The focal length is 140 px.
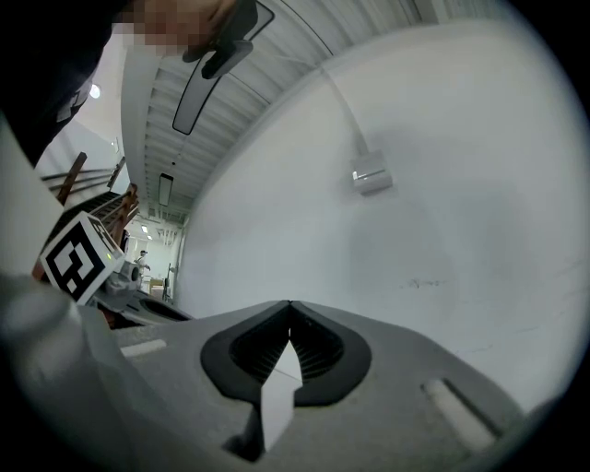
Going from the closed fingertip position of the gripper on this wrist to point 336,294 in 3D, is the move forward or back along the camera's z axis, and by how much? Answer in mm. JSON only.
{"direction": "forward", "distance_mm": 208}

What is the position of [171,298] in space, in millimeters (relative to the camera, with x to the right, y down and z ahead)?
(-3222, 1687, 2772)

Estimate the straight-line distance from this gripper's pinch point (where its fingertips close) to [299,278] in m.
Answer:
0.302

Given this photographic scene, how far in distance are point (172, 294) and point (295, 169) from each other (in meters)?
4.337

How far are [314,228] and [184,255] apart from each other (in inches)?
99.81

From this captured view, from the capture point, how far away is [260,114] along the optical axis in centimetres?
105.7

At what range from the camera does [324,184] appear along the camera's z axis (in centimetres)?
40.8

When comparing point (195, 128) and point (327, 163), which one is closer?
point (327, 163)

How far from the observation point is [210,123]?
1138 millimetres

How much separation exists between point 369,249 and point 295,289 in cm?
23.6

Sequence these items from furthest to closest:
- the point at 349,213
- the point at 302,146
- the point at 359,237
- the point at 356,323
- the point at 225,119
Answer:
1. the point at 225,119
2. the point at 302,146
3. the point at 349,213
4. the point at 359,237
5. the point at 356,323

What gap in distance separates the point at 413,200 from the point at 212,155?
6.997 feet

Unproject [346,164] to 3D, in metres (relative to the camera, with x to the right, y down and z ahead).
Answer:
(0.153, -0.203, 0.366)

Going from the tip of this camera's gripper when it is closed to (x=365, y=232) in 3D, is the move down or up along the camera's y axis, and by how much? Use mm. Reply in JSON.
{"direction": "up", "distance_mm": 56}

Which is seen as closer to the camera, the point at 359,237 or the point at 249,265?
the point at 359,237

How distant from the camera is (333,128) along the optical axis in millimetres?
426

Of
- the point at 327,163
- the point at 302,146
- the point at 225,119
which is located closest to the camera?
the point at 327,163

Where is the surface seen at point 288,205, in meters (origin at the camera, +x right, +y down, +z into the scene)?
(-0.020, -0.105, 0.497)

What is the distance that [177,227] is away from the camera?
3.388m

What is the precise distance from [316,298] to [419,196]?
0.342 metres

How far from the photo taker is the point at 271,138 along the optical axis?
731 millimetres

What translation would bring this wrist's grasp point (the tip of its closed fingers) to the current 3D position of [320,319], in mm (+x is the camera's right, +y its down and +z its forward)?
(22, -5, -36)

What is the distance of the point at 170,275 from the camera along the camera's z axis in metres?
2.919

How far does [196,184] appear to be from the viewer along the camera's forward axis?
2146 mm

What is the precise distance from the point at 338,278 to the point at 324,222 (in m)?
0.154

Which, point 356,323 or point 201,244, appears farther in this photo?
point 201,244

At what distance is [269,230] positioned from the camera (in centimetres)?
53.6
